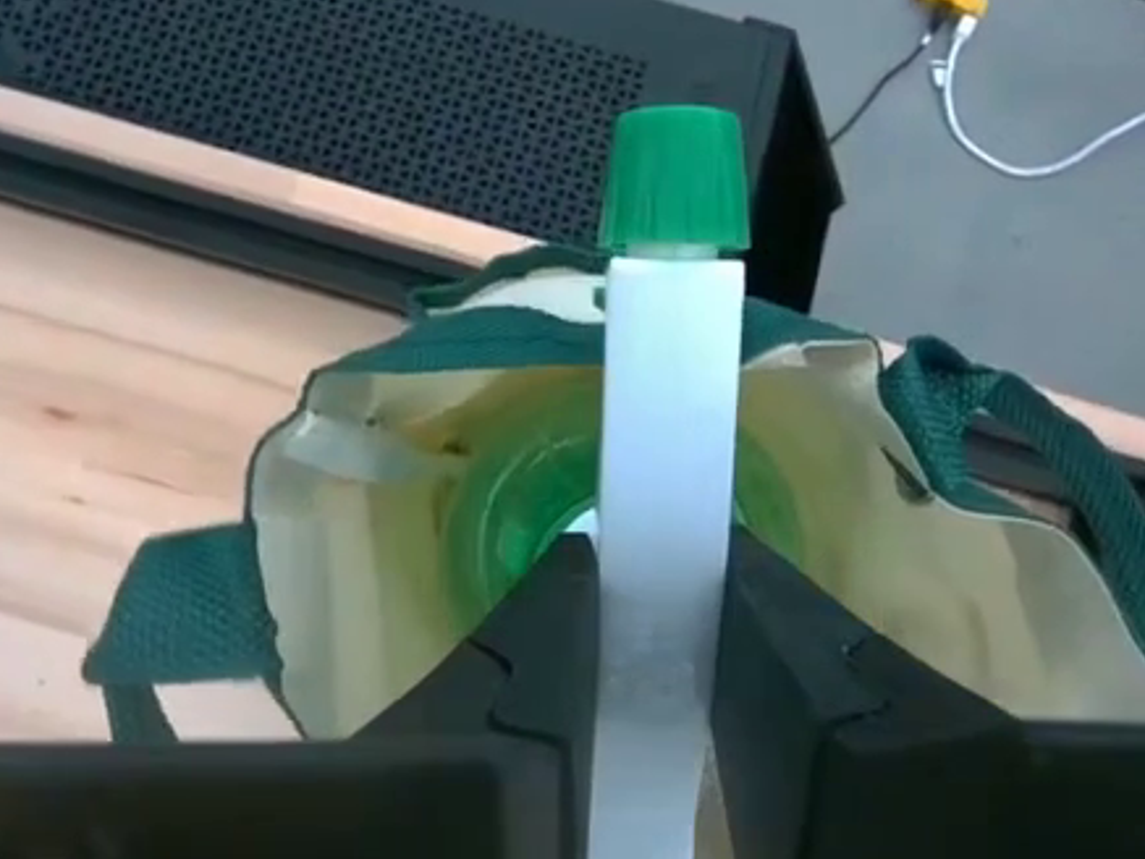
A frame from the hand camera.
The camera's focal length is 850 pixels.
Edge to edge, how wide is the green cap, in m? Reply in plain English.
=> Something like 0.015 m.
